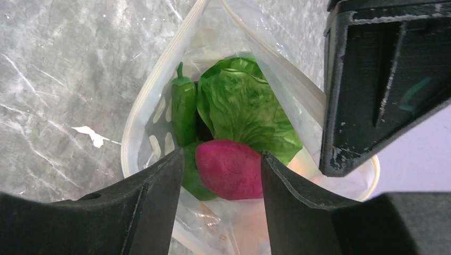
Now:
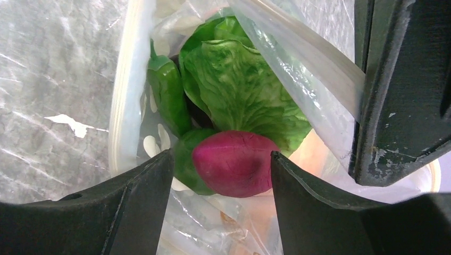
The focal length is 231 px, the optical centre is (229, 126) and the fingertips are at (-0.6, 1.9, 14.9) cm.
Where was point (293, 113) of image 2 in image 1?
[282, 135]
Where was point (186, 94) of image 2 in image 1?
[198, 111]
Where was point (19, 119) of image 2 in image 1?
[51, 127]
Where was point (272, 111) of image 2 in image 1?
[265, 131]
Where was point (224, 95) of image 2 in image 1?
[229, 113]
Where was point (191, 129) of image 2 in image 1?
[195, 141]
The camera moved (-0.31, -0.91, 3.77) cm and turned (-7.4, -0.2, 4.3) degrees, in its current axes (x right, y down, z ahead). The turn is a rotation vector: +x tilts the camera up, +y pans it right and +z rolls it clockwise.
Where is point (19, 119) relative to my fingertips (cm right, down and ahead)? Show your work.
Same point in image 1: (51, 127)
Lens distortion: small
Corrected for the turn = (51, 127) rotated by (7.4, 0.2, -4.3) degrees = (51, 110)
Shift in x = 51 - 19 = 32 px
Pixels from centre = 51 - 229 = -178 px
Depth = (focal length * move right - pixels from centre * move ahead) / shift = (231 * (-0.31) - (-178) * 3.77) / 32 = (-71.61 - (-671.06)) / 32 = 599.45 / 32 = 18.7 cm
Right of the camera ~ -17.2 cm
Down from the camera ~ -0.5 cm
Offset = (right, down, depth) - fingertips = (-17.2, -0.5, 18.7) - (-0.6, 1.9, 14.9) = (-16.6, -2.4, 3.8) cm
Would the fingertips close on that exact spot? no
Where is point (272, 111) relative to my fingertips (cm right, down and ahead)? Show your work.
Same point in image 1: (265, 131)
Lens distortion: too large to triangulate
Depth by eye ~ 17.2 cm
Right of the camera = (x - centre x) * depth / focal length = (272 - 229) * 17.2 / 231 = 3.2 cm
Down from the camera = (y - centre y) * depth / focal length = (111 - 126) * 17.2 / 231 = -1.1 cm
Offset = (right, down, depth) - fingertips = (3.2, -1.1, 17.2) - (-0.6, 1.9, 14.9) = (3.8, -3.0, 2.3) cm
Would the fingertips close on that exact spot? no
